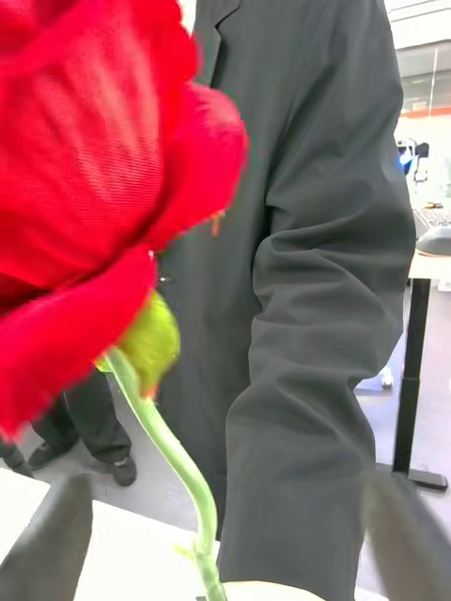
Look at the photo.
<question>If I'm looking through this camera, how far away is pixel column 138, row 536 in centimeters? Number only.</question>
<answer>50.6</answer>
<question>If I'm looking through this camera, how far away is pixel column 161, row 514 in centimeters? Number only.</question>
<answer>148.9</answer>
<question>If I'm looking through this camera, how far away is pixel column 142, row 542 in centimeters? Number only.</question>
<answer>49.6</answer>
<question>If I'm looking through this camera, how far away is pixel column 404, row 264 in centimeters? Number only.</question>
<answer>33.0</answer>
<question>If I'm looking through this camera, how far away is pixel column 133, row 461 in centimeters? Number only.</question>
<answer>172.2</answer>
